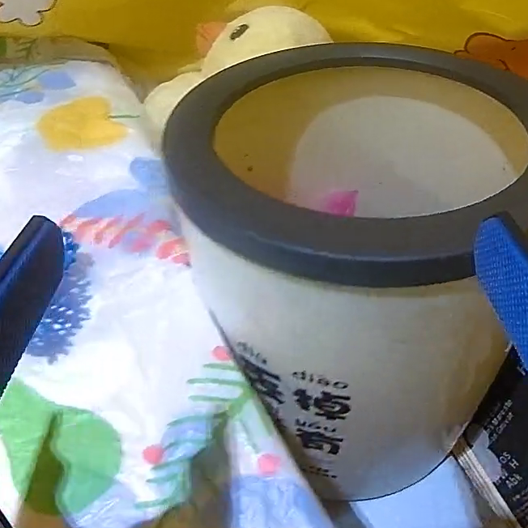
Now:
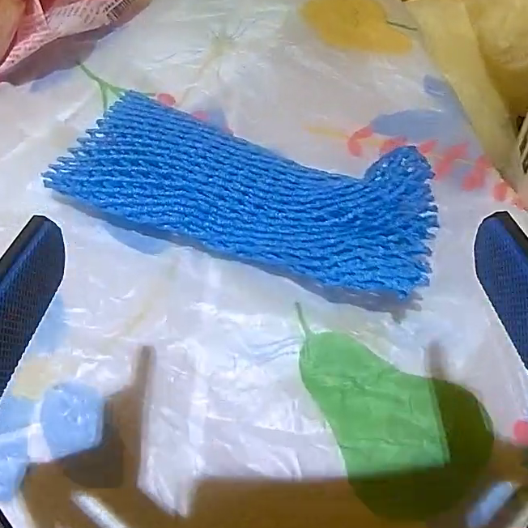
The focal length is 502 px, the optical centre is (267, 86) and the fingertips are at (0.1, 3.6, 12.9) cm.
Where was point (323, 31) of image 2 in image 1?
[51, 139]
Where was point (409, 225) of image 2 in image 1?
[69, 292]
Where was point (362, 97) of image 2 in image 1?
[75, 189]
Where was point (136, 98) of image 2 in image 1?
out of view
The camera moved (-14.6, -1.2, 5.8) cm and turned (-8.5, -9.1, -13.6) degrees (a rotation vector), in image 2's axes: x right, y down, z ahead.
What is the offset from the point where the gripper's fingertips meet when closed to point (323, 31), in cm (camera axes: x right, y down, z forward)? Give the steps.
Match in image 1: (51, 139)
Lens distortion: too large to triangulate
Depth by eye ≈ 33.6 cm
Right of the camera = (x - centre x) * depth / focal length = (323 - 267) * 33.6 / 502 = 3.7 cm
Down from the camera = (y - centre y) * depth / focal length = (31 - 86) * 33.6 / 502 = -3.7 cm
Offset = (right, down, depth) - fingertips = (3.7, -3.7, 33.6) - (0.1, 3.6, 12.9) = (3.6, -7.3, 20.7) cm
Between the fingers? no
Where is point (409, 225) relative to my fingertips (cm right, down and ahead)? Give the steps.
Match in image 1: (69, 292)
Lens distortion: too large to triangulate
Depth by eye ≈ 18.1 cm
Right of the camera ≈ 5.4 cm
Down from the camera ≈ 5.3 cm
Offset = (right, down, depth) - fingertips = (5.4, 5.3, 18.1) - (0.1, 3.6, 12.9) = (5.3, 1.7, 5.2) cm
Between the fingers? no
